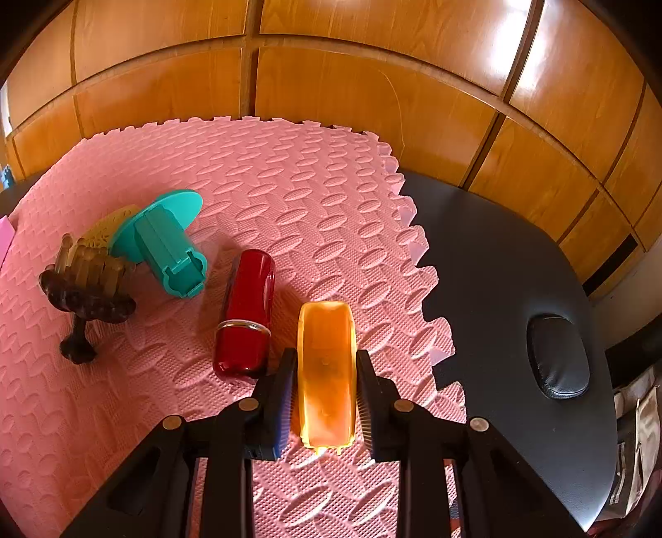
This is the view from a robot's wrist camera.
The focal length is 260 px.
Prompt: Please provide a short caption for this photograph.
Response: A gripper closes in on one of several small objects on a textured mat.

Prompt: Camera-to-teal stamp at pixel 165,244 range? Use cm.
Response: 11.5 cm.

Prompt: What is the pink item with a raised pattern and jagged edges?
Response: It is a foam mat with interlocking-style edges.

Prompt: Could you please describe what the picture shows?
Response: A black two-jawed gripper is positioned around an orange object on a pink foam mat, with a red cylinder, a teal plastic item and a dark brown knobbed item nearby and wooden panelling behind.

